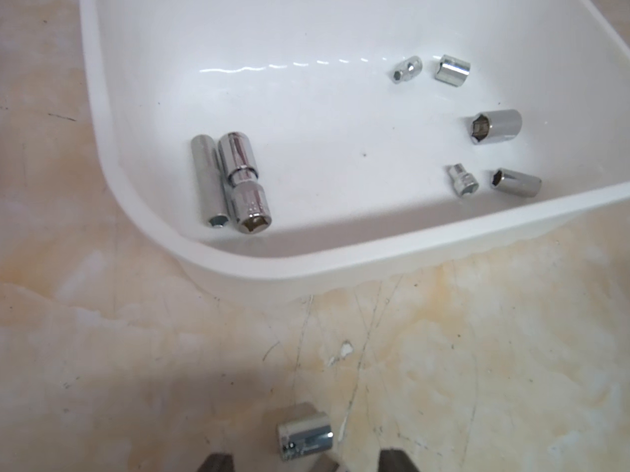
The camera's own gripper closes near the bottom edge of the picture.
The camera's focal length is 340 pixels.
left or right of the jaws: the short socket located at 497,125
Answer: Right.
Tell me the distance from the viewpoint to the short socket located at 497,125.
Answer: 207 mm.
